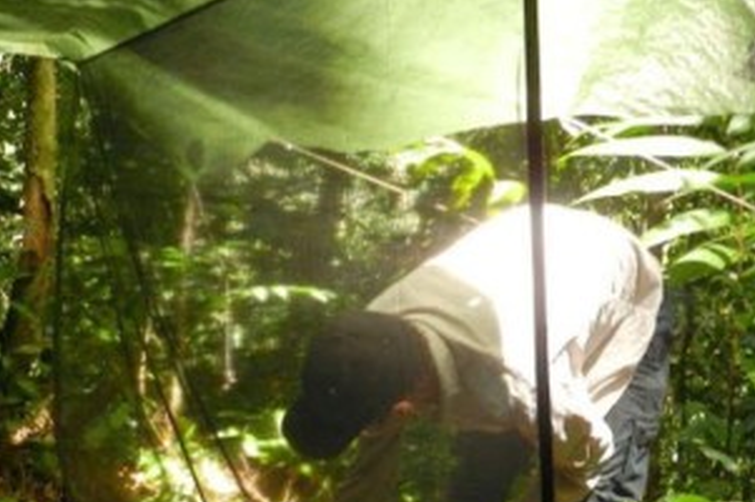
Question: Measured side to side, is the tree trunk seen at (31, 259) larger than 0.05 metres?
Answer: Yes

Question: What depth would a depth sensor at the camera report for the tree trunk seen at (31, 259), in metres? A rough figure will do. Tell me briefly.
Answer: Approximately 4.6 metres.

